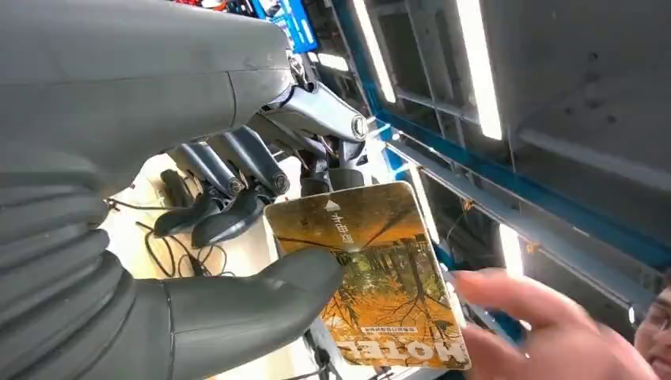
Input: Estimate the camera's range to the point at (187, 248). Tell me briefly.
Output: About 87.7 cm from the camera.
